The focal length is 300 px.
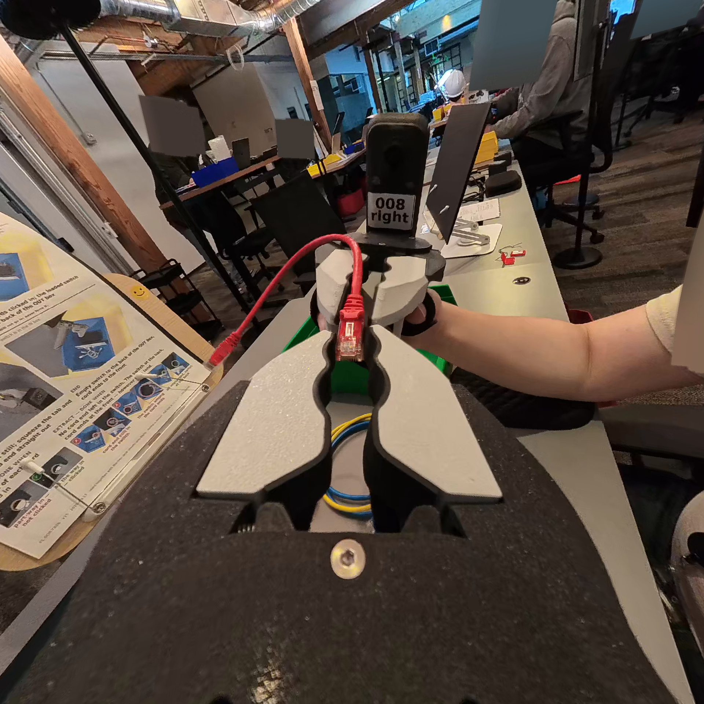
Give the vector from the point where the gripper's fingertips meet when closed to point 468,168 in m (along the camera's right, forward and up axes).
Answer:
(0.268, 0.533, 0.412)

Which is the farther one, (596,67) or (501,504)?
(596,67)

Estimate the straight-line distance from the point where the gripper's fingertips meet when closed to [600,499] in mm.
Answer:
358

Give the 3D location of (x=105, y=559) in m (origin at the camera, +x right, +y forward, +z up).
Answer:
(-0.044, 0.052, -0.037)

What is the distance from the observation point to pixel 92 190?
2340 millimetres

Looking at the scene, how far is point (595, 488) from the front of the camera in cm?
32.5

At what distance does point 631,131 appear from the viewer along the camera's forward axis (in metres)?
3.372

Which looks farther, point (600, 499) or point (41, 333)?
point (41, 333)

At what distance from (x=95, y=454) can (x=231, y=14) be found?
6.110m

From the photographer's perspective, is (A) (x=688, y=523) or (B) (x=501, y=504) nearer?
(B) (x=501, y=504)

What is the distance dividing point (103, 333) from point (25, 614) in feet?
1.395

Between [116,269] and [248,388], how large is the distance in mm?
4617

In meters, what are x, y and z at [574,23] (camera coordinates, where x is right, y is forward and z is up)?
(1.005, 1.333, 1.484)

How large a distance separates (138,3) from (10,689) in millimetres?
5084

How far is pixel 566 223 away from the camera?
87.21 inches

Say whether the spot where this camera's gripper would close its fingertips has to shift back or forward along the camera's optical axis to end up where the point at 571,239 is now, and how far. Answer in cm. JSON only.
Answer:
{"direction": "forward", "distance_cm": 188.7}

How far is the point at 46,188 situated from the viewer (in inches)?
136.19

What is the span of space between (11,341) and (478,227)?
1159 mm

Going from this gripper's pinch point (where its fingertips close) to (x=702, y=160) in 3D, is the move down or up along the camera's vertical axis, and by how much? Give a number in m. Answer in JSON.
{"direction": "up", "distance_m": 0.356}

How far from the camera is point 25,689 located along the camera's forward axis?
3.9cm

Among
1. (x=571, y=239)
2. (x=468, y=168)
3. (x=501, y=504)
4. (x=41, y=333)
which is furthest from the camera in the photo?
(x=571, y=239)

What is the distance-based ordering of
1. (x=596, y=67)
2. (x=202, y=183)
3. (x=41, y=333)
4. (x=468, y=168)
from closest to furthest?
1. (x=41, y=333)
2. (x=468, y=168)
3. (x=596, y=67)
4. (x=202, y=183)

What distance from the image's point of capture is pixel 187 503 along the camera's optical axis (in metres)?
0.061

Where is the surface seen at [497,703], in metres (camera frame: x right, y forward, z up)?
(0.018, 0.036, -0.043)

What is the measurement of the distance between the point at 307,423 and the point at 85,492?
43.0 cm

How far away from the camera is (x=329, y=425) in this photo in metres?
0.080

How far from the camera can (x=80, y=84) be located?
3869mm
